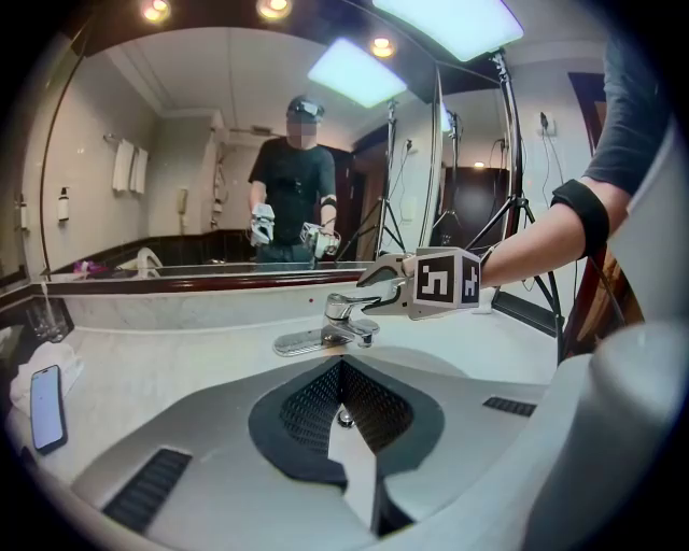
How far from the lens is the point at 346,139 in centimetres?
170.9

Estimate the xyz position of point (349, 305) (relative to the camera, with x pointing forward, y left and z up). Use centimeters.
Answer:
(32.7, -1.8, -6.5)

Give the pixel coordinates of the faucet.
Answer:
(335,314)

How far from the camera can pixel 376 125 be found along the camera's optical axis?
1.389 metres

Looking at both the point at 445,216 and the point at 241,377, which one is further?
the point at 445,216

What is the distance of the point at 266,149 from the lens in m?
0.764

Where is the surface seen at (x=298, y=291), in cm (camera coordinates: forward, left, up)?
(39.6, 10.4, -4.4)

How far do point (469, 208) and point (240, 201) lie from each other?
2.304 meters

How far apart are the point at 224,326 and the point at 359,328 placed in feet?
1.035

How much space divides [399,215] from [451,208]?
0.336 meters

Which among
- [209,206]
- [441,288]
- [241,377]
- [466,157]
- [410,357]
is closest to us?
[441,288]

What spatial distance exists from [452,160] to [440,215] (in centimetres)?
34.0

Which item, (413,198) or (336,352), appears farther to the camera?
(413,198)

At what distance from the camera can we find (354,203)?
2.101m

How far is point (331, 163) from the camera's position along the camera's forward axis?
2.913 ft

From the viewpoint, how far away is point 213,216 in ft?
5.419

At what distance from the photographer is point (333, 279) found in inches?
16.78

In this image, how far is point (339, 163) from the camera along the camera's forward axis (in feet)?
5.955
